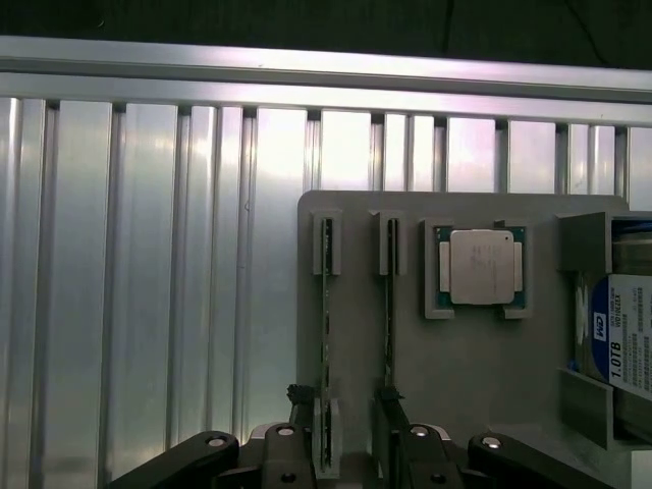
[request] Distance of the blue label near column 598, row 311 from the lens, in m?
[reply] 0.220 m.
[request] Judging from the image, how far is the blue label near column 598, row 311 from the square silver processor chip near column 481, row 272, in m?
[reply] Estimated: 0.066 m.
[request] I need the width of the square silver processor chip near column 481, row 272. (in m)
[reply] Best guess: 0.038 m.
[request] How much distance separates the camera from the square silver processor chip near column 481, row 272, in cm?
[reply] The camera is 22.9 cm from the square silver processor chip near column 481, row 272.
